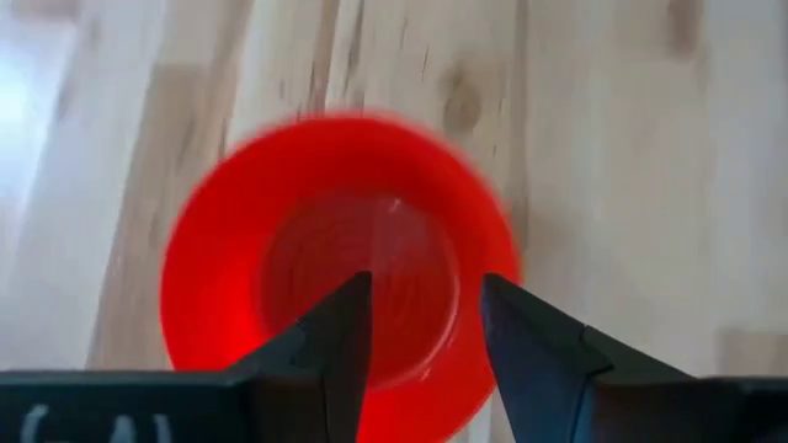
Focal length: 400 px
- How far across, left or right, is the red mini bowl near (x=342, y=196) from the jaws? (Unit: inches) Use signs: + is right.
= -1.3
- Along the gripper's forward direction, how far do the fingertips have left to the red mini bowl near (x=342, y=196)? (Unit: inches)
= 2.8
- Vertical misalignment, gripper frame, to the red mini bowl near (x=342, y=196): how much and which way? (Unit: inches) Use signs: + is down.
= -0.3
